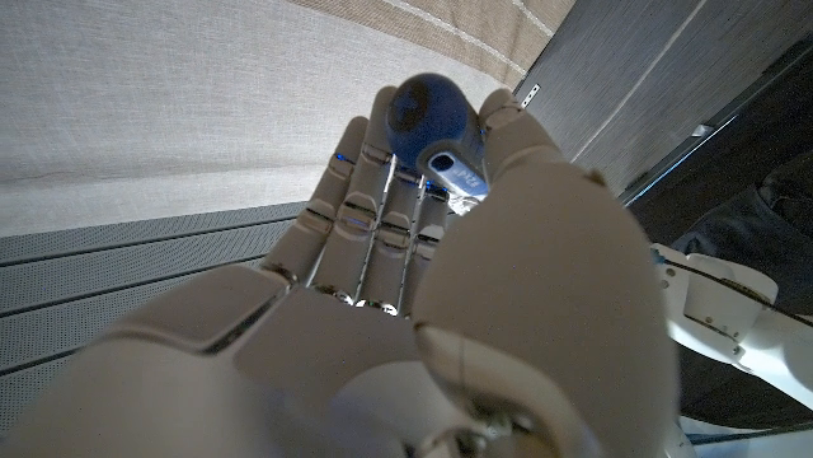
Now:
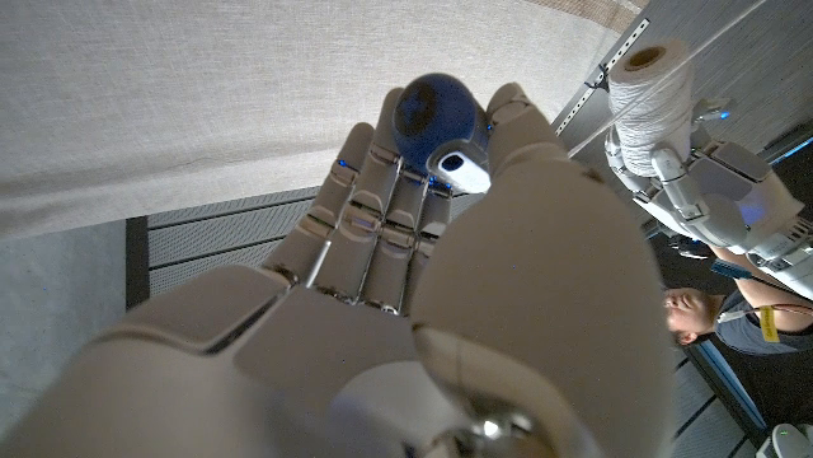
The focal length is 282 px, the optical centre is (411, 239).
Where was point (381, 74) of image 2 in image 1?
[294, 98]
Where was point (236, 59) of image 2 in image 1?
[112, 61]
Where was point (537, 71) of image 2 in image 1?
hidden
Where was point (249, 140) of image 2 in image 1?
[131, 154]
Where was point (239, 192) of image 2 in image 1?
[116, 215]
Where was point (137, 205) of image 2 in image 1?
out of view
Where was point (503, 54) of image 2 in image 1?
hidden
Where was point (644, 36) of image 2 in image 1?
[537, 97]
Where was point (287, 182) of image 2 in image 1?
[184, 205]
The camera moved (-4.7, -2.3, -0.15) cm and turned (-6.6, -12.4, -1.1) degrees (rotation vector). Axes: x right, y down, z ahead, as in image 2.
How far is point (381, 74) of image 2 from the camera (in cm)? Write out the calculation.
In image 1: (294, 98)
Lens distortion: small, but non-square pixels can throw off triangulation
Depth ≈ 59.7 cm
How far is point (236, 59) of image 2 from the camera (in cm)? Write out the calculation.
In image 1: (112, 61)
Lens distortion: small, but non-square pixels can throw off triangulation
Depth ≈ 47.0 cm
